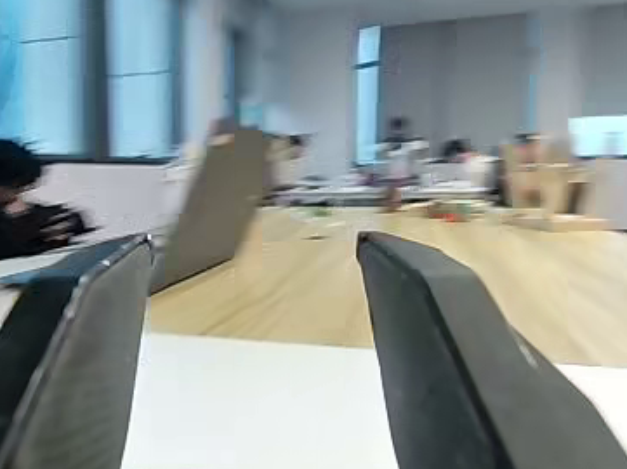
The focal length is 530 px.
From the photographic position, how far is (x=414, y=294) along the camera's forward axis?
0.08 metres

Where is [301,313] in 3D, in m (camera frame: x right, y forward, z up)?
(-0.014, 0.587, -0.088)

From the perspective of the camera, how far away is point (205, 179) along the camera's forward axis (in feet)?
2.39

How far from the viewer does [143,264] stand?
9.3cm

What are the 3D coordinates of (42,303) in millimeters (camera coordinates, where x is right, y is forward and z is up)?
(-36, 66, -9)

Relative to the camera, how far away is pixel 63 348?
0.06m

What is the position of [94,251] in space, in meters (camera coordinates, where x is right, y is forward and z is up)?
(-0.036, 0.082, -0.003)

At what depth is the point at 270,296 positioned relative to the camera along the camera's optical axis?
670 millimetres

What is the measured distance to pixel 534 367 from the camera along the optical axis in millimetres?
66

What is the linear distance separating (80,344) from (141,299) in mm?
28

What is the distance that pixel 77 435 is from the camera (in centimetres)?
6.4

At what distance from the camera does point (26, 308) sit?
6.5 cm

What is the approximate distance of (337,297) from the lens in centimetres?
67.4
